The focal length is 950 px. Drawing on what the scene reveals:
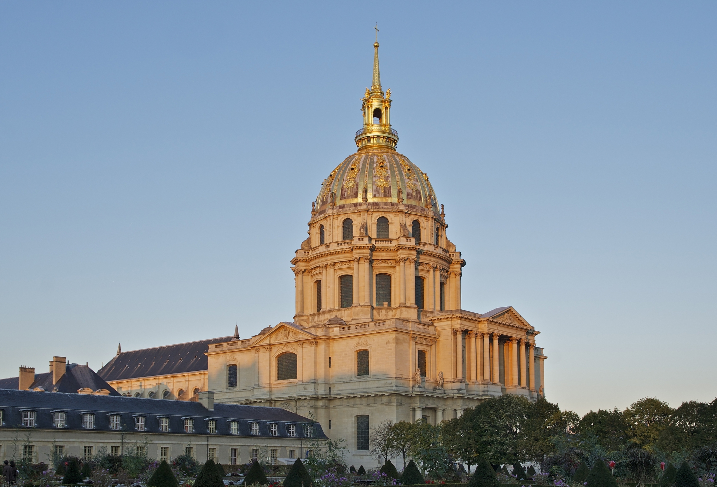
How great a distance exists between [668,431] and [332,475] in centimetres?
2381

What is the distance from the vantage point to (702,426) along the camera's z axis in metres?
54.2

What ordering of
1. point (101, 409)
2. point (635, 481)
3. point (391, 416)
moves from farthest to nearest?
point (391, 416), point (101, 409), point (635, 481)

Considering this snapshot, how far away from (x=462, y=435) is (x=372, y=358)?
13232 mm

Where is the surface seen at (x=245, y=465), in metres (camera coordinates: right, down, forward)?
(-7.56, 14.84, 63.19)

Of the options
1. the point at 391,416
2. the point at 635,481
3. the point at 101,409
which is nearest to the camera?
the point at 635,481

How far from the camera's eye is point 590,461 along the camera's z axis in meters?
54.5

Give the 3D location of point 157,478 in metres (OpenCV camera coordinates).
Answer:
(-9.43, 11.02, 44.41)

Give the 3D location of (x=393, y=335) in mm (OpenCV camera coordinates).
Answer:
(2937, 7659, 78812)

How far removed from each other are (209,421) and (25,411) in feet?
48.0

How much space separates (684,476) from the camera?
4272 centimetres

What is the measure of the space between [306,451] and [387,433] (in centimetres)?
817

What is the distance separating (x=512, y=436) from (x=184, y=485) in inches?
1238

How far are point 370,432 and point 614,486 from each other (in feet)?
120

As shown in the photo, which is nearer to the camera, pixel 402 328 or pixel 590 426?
pixel 590 426

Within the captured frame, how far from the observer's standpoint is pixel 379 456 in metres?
72.9

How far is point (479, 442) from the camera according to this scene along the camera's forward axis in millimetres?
68250

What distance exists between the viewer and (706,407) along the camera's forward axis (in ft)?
180

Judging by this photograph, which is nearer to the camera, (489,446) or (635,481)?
(635,481)

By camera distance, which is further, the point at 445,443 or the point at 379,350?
the point at 379,350

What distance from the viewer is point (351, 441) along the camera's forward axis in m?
79.2

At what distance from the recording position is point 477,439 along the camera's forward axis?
224ft

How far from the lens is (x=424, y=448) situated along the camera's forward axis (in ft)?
195
